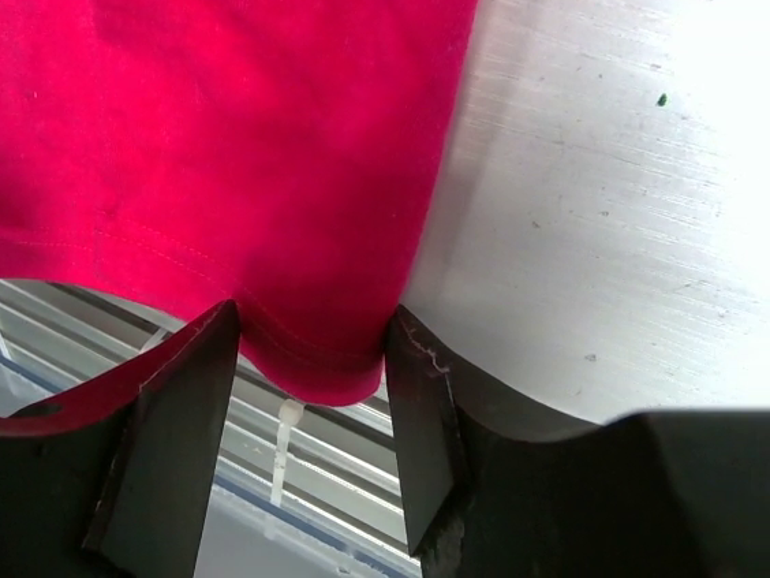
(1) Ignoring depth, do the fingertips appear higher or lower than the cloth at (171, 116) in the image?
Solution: lower
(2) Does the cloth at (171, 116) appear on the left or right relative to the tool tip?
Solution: left
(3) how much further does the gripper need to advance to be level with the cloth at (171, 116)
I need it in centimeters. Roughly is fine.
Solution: 3 cm
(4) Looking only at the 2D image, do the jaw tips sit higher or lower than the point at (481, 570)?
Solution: higher
